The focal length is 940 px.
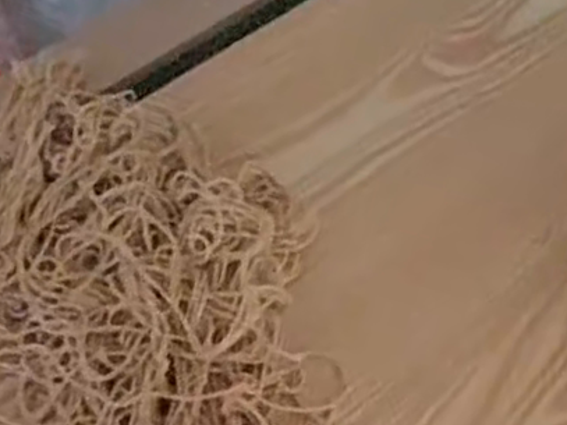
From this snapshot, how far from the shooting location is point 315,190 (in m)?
0.541

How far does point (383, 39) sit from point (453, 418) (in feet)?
0.827

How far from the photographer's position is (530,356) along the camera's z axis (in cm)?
50.9

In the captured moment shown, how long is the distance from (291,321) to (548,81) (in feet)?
0.790

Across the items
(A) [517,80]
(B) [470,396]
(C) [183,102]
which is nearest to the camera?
(B) [470,396]

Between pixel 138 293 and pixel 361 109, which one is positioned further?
pixel 361 109

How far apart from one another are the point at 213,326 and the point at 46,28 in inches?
21.97

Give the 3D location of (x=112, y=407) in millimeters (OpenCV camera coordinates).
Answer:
(-80, 91, 435)

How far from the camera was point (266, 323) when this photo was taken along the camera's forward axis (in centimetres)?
45.3

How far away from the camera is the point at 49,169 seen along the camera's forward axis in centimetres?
48.5

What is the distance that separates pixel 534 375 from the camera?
50.3 cm

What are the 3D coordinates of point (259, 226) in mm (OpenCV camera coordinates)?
(-12, 7, 474)

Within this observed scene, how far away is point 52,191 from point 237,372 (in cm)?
13.5

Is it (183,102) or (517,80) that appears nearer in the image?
(183,102)

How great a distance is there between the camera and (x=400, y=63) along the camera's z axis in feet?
1.987

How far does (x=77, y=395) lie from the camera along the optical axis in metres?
0.443

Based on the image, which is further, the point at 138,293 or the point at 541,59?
the point at 541,59

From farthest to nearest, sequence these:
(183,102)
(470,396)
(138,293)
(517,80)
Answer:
(517,80)
(183,102)
(470,396)
(138,293)

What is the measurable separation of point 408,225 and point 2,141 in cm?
23.7

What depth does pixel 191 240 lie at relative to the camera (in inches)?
17.56

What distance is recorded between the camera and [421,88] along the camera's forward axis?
0.597m

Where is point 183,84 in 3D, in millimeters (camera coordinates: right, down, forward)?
(-60, -76, 556)

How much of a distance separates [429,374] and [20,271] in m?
0.218
